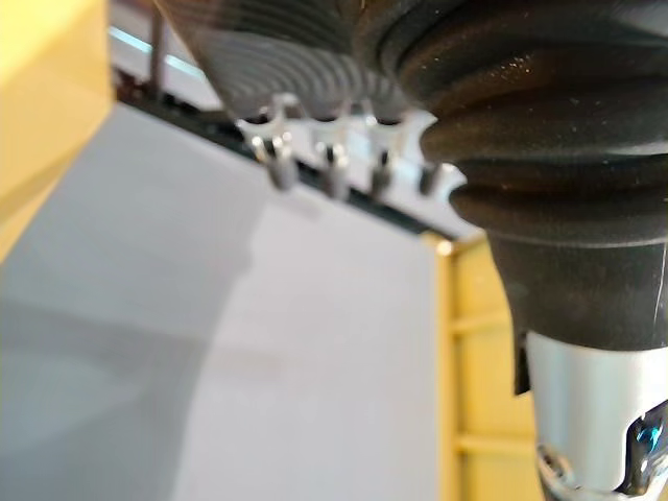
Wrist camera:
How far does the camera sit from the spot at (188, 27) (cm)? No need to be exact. Around 7 centimeters
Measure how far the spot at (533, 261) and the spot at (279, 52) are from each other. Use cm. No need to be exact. Around 8 centimeters
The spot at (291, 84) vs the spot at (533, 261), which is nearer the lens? The spot at (533, 261)
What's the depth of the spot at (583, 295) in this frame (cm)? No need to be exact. Around 6 centimeters
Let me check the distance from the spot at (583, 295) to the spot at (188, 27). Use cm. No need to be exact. Around 11 centimeters
